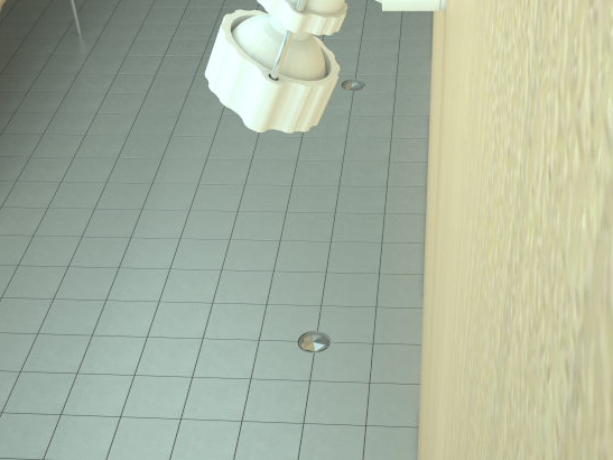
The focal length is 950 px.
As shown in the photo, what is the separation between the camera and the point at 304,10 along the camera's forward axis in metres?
0.88

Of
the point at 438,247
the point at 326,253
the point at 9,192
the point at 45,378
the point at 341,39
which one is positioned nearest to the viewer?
the point at 438,247

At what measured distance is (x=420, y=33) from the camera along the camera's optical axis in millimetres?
8596

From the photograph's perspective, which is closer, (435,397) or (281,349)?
(435,397)

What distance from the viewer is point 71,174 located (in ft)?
23.0

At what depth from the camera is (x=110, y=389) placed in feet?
16.8

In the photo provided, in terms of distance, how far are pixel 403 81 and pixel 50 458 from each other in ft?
14.4

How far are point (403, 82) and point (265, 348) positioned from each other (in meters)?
3.25

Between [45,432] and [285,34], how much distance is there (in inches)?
172

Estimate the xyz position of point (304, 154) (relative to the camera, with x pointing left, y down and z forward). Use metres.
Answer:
(0.01, -0.51, 7.06)

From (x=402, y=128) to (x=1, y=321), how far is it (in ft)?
10.6

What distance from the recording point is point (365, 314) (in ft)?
18.2

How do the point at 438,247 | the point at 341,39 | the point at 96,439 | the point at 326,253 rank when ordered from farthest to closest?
the point at 341,39 → the point at 326,253 → the point at 96,439 → the point at 438,247

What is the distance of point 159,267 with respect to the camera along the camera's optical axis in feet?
19.8

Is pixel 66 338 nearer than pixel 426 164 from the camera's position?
Yes

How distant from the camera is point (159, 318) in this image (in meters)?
5.61

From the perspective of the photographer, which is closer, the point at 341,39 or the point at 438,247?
the point at 438,247

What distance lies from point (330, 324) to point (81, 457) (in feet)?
5.25

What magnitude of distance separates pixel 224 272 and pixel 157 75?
275 cm

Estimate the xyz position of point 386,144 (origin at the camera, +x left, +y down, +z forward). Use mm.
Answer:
(-572, -583, 7117)

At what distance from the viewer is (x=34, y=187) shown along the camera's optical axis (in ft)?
22.6

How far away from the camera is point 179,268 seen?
601 cm

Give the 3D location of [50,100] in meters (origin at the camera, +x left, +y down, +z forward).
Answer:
(1.99, -0.96, 7.93)
